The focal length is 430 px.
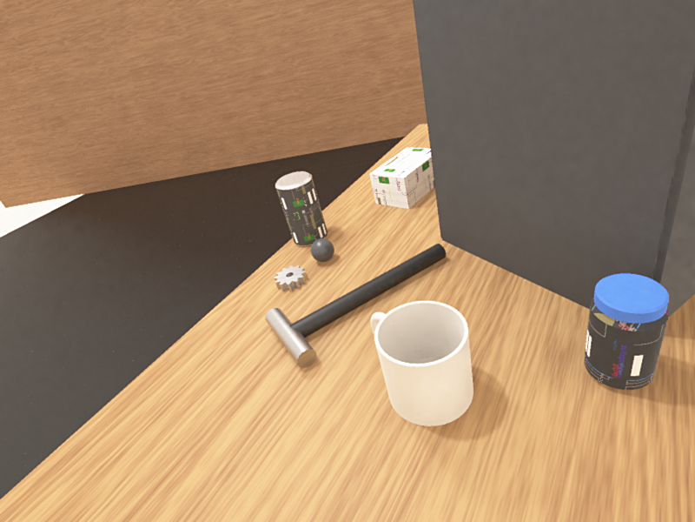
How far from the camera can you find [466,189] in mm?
602

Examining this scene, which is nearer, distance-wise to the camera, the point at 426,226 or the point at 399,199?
the point at 426,226

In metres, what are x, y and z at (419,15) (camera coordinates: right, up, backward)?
(0.088, 0.300, -0.528)

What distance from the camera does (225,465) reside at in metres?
0.449

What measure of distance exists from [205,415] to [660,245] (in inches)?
20.33

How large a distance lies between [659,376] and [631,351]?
7.2 cm

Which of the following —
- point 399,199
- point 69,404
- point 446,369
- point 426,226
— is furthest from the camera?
point 69,404

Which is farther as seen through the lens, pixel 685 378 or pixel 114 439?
pixel 114 439

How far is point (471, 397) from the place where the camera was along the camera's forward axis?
44.4cm

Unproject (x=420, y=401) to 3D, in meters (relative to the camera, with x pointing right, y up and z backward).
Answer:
(0.071, -0.135, -0.415)

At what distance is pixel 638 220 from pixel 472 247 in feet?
0.836

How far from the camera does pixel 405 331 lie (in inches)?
18.78

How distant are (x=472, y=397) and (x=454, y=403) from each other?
0.036m

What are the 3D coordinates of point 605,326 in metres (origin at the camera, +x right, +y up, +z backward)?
(0.233, -0.059, -0.388)

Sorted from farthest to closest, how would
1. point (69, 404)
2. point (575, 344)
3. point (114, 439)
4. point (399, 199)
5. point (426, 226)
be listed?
point (69, 404)
point (399, 199)
point (426, 226)
point (114, 439)
point (575, 344)

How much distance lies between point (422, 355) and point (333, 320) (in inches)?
5.56

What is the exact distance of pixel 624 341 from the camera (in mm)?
383

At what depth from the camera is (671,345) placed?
0.450 metres

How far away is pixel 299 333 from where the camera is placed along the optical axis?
1.841ft

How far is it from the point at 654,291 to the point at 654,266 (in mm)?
59

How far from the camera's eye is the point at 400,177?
0.792 meters

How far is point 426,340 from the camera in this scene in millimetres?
488
